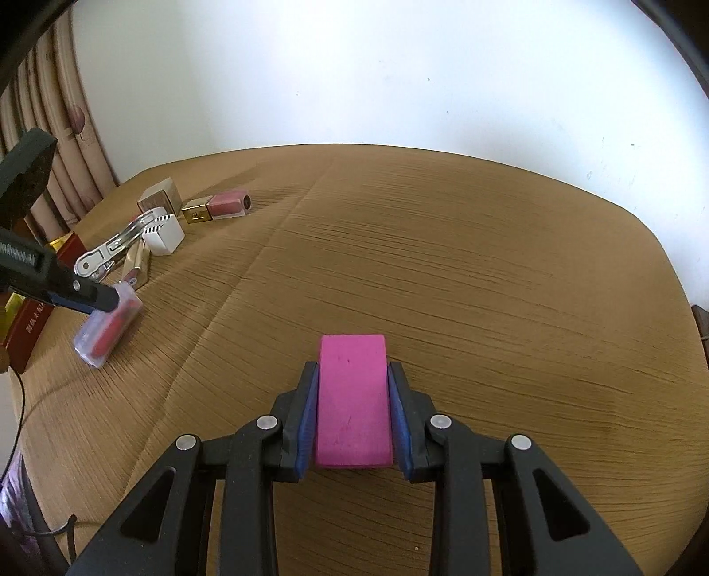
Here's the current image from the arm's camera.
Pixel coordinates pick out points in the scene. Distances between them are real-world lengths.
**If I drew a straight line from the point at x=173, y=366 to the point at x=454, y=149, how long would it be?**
The distance is about 40.6 centimeters.

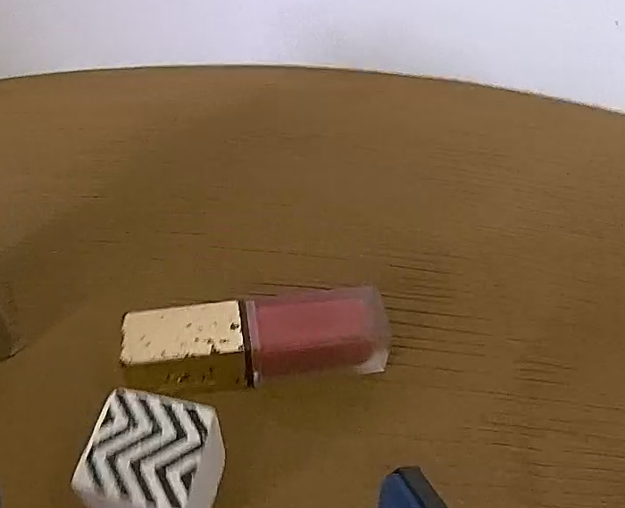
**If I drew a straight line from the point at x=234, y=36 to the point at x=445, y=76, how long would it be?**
The distance is about 12.9 centimeters.

